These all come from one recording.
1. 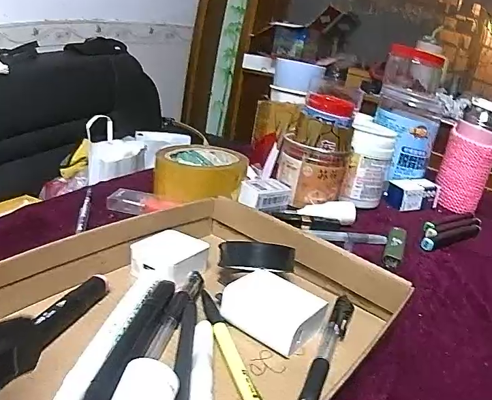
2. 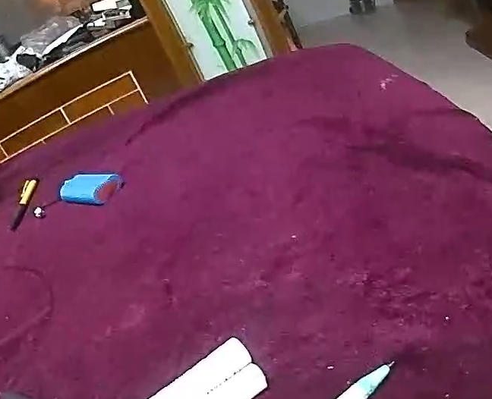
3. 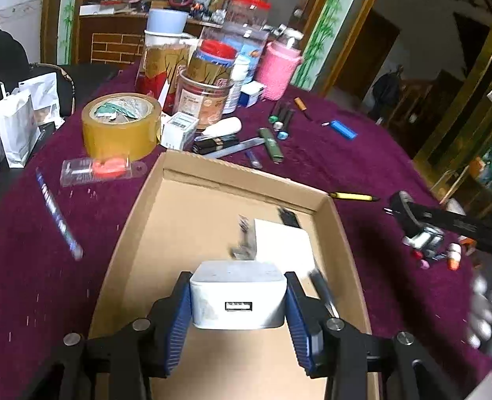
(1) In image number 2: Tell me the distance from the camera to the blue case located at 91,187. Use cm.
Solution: 41.8 cm
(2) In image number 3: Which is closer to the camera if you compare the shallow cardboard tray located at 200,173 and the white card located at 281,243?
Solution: The white card
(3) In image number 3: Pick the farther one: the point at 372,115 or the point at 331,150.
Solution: The point at 372,115
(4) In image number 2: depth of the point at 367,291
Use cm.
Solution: 21.9 cm
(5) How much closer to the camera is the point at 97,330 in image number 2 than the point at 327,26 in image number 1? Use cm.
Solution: 122.5 cm
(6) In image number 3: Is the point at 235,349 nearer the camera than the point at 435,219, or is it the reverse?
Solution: The point at 235,349
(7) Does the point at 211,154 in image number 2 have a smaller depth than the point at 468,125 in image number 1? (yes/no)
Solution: Yes
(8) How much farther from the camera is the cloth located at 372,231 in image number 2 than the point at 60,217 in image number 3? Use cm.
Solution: 7.3 cm
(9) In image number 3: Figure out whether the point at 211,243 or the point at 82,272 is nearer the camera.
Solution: The point at 82,272
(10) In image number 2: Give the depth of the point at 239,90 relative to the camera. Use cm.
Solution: 56.2 cm
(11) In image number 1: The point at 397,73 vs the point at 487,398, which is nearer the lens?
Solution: The point at 487,398
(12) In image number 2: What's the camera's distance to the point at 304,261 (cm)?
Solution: 25.3 cm
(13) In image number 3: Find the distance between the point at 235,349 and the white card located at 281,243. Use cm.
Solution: 10.3 cm
